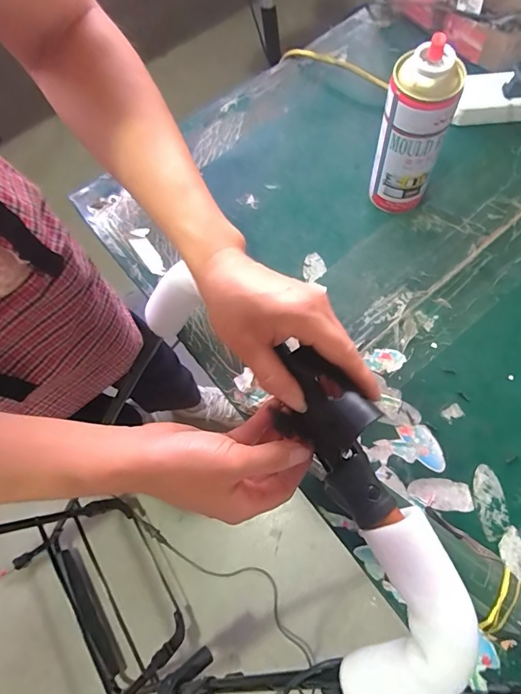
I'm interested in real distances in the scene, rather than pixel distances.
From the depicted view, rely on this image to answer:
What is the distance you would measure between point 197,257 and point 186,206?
3.8 cm

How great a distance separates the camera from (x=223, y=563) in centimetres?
103.8

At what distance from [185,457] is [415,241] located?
1.190ft

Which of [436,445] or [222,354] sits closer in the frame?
[436,445]

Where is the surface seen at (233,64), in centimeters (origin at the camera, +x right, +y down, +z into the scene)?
(-11.5, -125.3, 180.8)

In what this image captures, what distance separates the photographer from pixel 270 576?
39.80 inches

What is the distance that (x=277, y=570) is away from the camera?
1013 millimetres

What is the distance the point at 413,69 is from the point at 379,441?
0.339m

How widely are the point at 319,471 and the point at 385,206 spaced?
311 mm

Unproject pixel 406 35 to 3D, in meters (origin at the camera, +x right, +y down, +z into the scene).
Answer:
(0.207, -0.441, 0.560)

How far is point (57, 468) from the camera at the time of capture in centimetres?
25.8

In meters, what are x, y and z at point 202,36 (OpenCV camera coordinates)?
(-0.251, -1.379, 1.821)

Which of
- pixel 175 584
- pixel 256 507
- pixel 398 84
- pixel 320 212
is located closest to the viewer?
pixel 256 507

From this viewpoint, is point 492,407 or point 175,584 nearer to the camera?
point 492,407

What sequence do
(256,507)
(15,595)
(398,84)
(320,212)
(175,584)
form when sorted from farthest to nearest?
(15,595)
(175,584)
(320,212)
(398,84)
(256,507)

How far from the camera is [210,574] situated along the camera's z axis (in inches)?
40.52

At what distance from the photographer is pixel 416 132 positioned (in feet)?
1.211

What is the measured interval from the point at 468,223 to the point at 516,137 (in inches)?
6.29

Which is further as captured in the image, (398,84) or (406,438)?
(406,438)

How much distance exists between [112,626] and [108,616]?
0.022 m

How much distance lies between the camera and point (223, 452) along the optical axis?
0.892 ft

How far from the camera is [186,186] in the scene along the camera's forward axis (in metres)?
0.299

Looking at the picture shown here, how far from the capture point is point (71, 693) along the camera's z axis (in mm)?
1004
